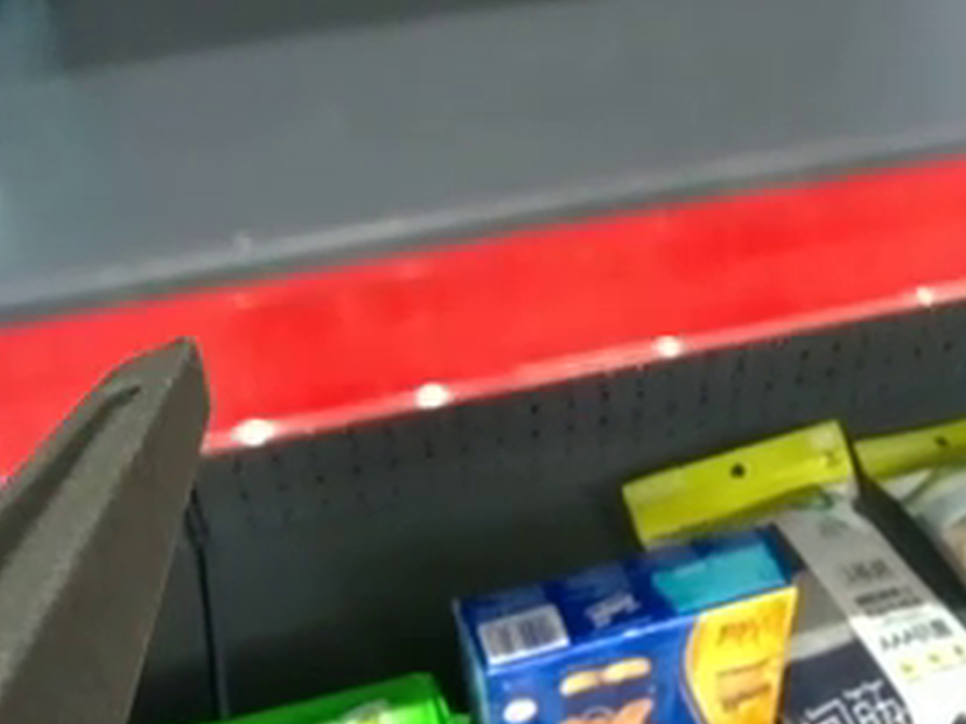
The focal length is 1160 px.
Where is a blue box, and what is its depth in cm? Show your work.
Location: (624, 655)
Edges: (478, 716), (789, 634)
Span in pixels = sqrt((789 - 478)^2 + (716 - 634)^2) = 322 px
Physical span ≈ 15.9 cm
Depth = focal length * physical span / span in pixels = 1160 * 15.9 / 322 = 57.3 cm
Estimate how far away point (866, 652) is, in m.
0.65
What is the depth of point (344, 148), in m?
0.33
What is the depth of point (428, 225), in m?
0.29
